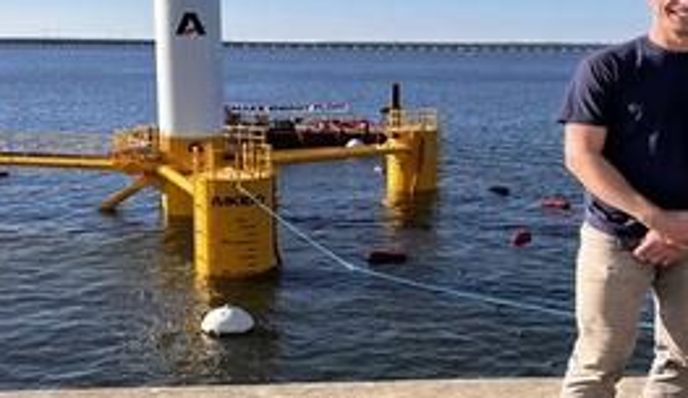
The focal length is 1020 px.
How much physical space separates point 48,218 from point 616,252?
89.6 ft

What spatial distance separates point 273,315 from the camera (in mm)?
18718

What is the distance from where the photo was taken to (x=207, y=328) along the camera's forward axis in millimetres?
17403

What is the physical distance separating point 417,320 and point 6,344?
273 inches

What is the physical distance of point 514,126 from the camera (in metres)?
63.9

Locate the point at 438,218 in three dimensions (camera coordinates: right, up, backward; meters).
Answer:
(2.75, -0.57, -29.37)

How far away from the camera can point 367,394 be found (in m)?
4.88

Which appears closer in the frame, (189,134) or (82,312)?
(82,312)

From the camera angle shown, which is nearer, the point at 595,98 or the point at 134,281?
the point at 595,98

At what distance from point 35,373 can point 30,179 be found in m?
22.7

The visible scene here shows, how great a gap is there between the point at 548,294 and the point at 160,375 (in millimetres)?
8221

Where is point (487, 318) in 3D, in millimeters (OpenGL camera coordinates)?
(2596, -2139, -18186)

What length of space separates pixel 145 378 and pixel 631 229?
40.0 ft

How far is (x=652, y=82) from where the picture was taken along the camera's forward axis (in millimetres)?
4151

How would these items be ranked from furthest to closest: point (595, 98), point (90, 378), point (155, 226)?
point (155, 226) > point (90, 378) > point (595, 98)

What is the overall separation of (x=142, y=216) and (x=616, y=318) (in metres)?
26.1

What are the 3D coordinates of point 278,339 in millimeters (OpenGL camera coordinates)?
(-1071, -2343, -17325)

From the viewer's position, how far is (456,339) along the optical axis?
670 inches

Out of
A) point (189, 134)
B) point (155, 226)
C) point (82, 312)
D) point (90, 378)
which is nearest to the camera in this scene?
point (90, 378)

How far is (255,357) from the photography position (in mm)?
16450

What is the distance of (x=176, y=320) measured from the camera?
1860cm

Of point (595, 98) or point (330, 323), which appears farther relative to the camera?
point (330, 323)

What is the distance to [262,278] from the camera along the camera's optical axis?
21080mm
